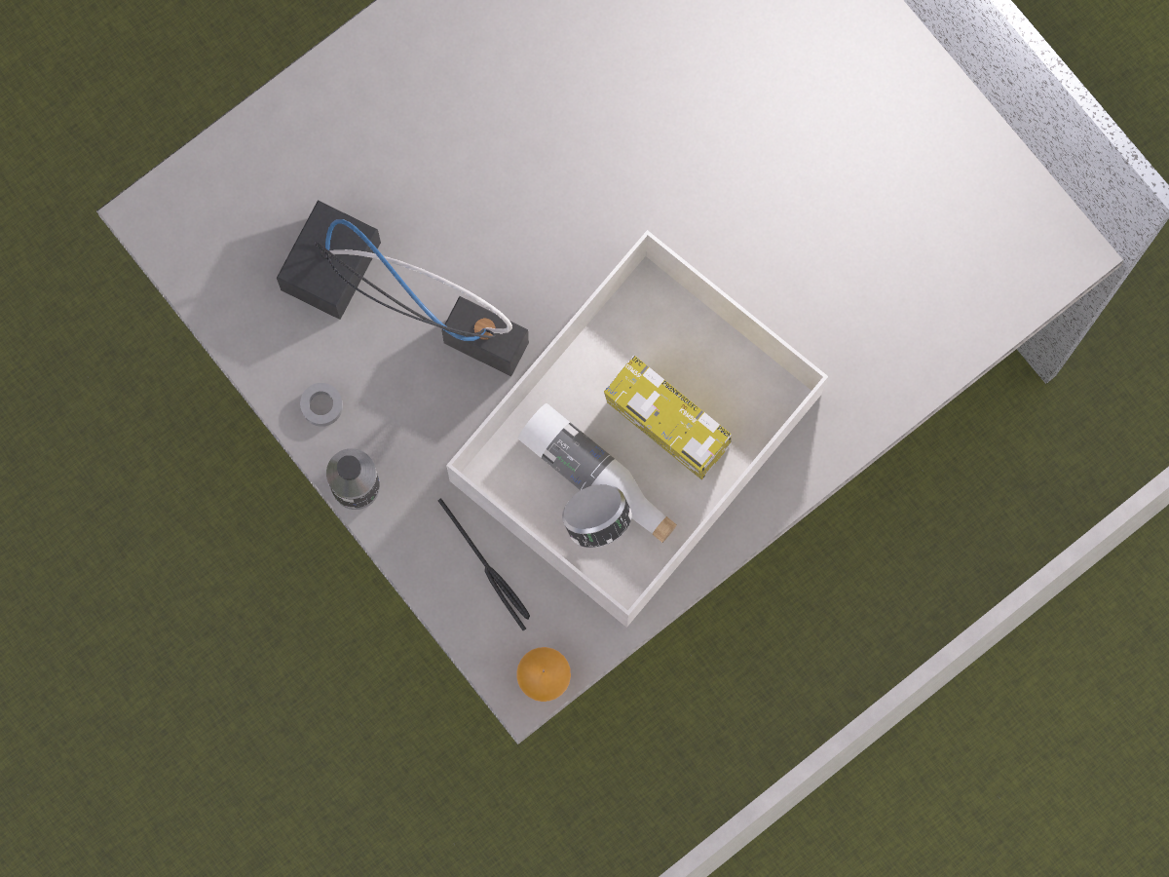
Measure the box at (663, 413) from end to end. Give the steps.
Physical size ≈ 16.8 cm
Endpoints: (616, 375), (718, 458)
Apparent size = √((718 - 616)² + (458 - 375)²) = 132 px
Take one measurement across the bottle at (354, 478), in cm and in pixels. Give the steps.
Physical size ≈ 6.1 cm
Endpoints: (329, 487), (375, 471)
Apparent size = √((375 - 329)² + (487 - 471)²) = 49 px
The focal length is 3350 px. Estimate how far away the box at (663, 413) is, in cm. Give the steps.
Distance from the camera = focal length × physical size / apparent size = 3350 × 16.8 / 132 = 426.4 cm
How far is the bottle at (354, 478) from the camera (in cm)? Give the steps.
Distance from the camera = focal length × physical size / apparent size = 3350 × 6.1 / 49 = 417.0 cm
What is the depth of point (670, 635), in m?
5.122
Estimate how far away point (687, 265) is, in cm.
429.9
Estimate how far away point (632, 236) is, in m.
4.429
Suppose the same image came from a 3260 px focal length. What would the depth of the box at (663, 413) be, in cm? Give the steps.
Distance from the camera = focal length × physical size / apparent size = 3260 × 16.8 / 132 = 414.9 cm
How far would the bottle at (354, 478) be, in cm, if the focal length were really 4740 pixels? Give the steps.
Distance from the camera = focal length × physical size / apparent size = 4740 × 6.1 / 49 = 590.1 cm
